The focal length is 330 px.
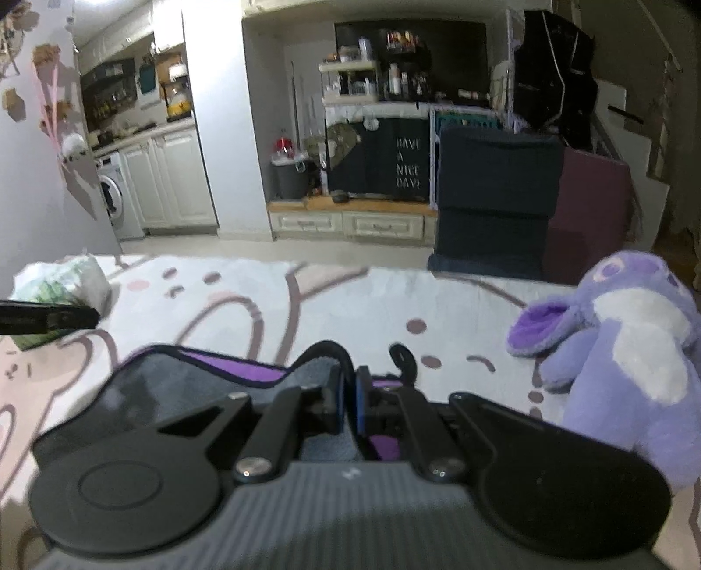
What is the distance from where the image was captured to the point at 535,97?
1.184 meters

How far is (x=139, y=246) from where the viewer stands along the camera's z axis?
7.593 feet

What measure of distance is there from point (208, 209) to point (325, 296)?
84.75 inches

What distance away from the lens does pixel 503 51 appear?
1215mm

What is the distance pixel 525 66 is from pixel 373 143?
0.959m

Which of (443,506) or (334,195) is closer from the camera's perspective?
(443,506)

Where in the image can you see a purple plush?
(631, 351)

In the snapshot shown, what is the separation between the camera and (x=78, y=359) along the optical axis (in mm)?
281

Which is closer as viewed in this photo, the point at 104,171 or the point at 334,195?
the point at 334,195

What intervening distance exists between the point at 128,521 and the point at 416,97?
1.887 meters

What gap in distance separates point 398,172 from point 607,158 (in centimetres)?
118.9

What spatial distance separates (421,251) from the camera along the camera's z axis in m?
1.861

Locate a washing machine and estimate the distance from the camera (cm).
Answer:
[112,197], 220.8 cm

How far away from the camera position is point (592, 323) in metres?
0.223

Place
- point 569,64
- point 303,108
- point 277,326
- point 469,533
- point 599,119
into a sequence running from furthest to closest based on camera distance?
point 303,108
point 599,119
point 569,64
point 277,326
point 469,533

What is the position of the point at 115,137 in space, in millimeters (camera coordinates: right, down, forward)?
(-2201, -1501, 2180)

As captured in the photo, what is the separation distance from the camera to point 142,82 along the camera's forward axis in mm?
1993

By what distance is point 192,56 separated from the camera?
143.1cm

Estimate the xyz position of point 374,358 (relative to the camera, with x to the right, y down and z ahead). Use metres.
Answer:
(0.020, 0.051, 0.275)
